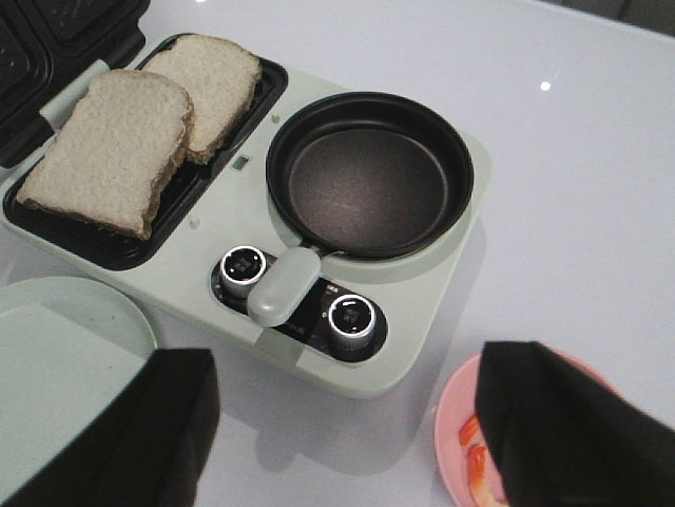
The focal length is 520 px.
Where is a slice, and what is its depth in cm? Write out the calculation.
Pixel: (118, 150)
Edge pixels: (81, 220), (145, 73)
Apparent size = √((145 − 81)² + (220 − 73)²) = 160 px
True size ≈ 13.3 cm
Distance = focal length × true size / apparent size = 520 × 13.3 / 160 = 43.2 cm
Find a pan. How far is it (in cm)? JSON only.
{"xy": [371, 171], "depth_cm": 43.5}
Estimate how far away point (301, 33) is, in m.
0.613
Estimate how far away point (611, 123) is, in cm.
55.5
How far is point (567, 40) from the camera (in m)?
0.623
